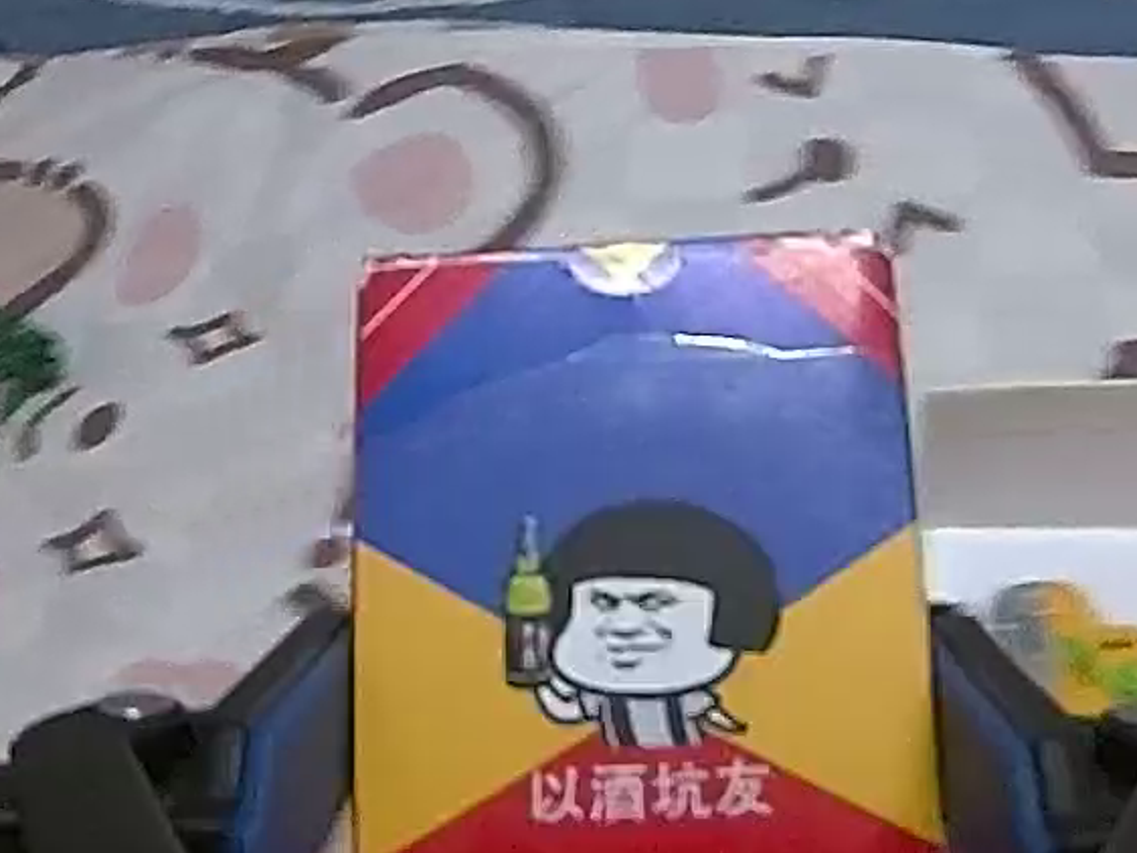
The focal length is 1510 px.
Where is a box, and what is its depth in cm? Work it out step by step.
Pixel: (640, 599)
Endpoints: (355, 655), (928, 640)
Span in the image = √((928 − 355)² + (655 − 640)²) = 573 px
Physical span ≈ 5.0 cm
Depth = focal length × physical span / span in the image = 1510 × 5.0 / 573 = 13.2 cm
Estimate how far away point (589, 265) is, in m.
0.14
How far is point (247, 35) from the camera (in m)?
0.61
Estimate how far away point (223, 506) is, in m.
0.45
